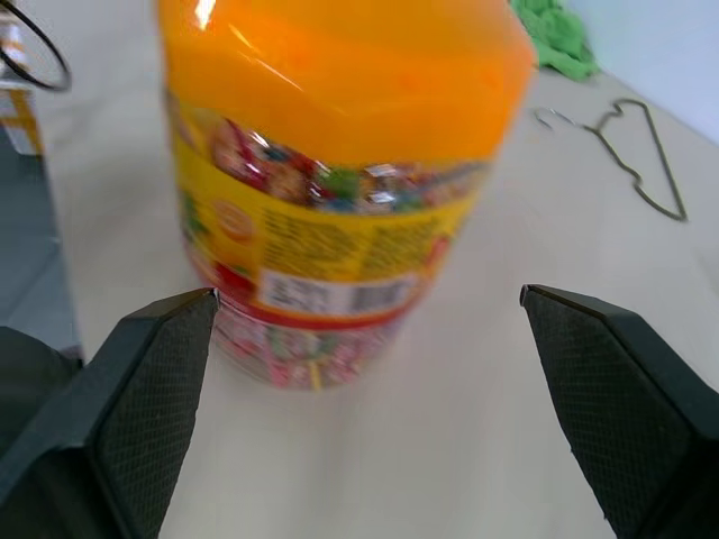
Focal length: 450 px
1. Is the gap between the camera and point [283, 265] smaller than 60 millimeters?
No
2. If I'm looking through this camera, how far away is point [251, 266], in millimetres? Digits only.
145
3. Could you estimate how far point [170, 358] is from the camera, in millimetres? Digits only.
75
